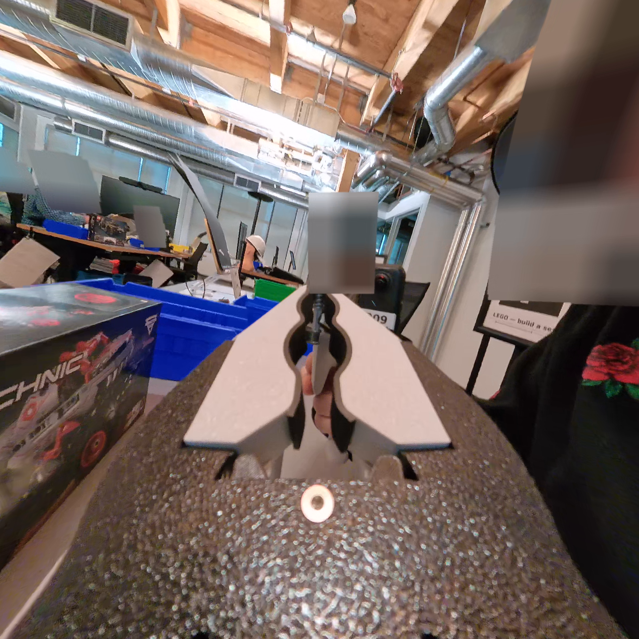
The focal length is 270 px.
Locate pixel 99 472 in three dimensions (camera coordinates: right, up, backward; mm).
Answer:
(-195, -135, -238)

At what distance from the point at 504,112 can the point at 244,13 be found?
9.632 ft

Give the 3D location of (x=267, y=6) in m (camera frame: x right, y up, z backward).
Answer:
(-0.517, 3.087, -2.646)

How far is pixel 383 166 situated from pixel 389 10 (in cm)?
130.1

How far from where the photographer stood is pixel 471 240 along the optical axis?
3.739 m

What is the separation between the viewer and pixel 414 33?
2225 millimetres

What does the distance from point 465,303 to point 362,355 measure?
4157mm

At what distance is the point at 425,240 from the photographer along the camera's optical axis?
163.06 inches

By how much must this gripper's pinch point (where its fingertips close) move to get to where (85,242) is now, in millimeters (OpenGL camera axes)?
(-2124, 682, -2283)

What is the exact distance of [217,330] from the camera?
1.315 feet

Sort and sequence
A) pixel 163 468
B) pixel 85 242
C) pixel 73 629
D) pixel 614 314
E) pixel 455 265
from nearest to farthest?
pixel 73 629
pixel 163 468
pixel 614 314
pixel 85 242
pixel 455 265

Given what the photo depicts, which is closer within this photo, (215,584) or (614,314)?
(215,584)

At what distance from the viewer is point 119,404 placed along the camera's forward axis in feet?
0.844

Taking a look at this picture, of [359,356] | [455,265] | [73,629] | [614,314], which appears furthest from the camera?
[455,265]

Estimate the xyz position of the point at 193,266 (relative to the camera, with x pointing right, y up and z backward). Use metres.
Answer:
(-2.045, 0.854, -4.341)

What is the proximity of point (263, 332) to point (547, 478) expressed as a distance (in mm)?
385

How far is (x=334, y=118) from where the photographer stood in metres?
3.264

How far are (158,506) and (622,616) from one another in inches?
14.15

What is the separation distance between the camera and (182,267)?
4564 millimetres

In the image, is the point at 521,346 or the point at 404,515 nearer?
the point at 404,515

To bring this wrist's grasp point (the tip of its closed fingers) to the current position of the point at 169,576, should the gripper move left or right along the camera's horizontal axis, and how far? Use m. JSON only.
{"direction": "left", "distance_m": 0.023}

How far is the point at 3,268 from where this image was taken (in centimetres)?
233.5

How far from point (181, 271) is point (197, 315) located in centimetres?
410.1

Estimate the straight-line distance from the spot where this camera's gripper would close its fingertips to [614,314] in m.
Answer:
0.342

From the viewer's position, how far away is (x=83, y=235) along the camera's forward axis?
2.559m

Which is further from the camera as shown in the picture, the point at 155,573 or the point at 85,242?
the point at 85,242

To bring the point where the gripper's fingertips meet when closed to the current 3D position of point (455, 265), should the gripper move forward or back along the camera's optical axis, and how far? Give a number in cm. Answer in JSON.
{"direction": "forward", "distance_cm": 374.6}
